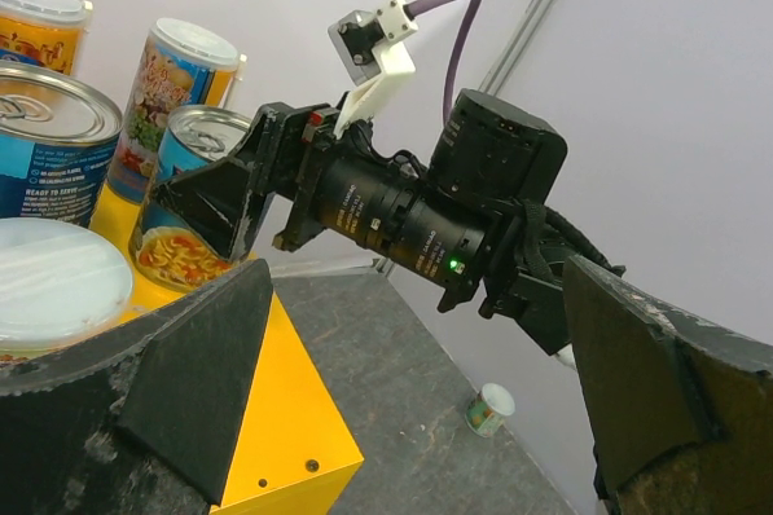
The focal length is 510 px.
[request] Quick one: lateral offset from the jaws to the blue-labelled metal can near (x=171, y=255) (meters)? Reply in plain English.
[reply] Just about 0.170 m to the left.
[request] Can you tell me the distance from the gripper's fingers to the white lid near (x=65, y=278) (meters)? Reply in plain English.
[reply] Looks like 0.169 m.
[request] tcp to the blue-labelled metal can near (x=171, y=255) along the approach axis, how far
(in meters) Reply in plain English.
[reply] Around 0.115 m forward.
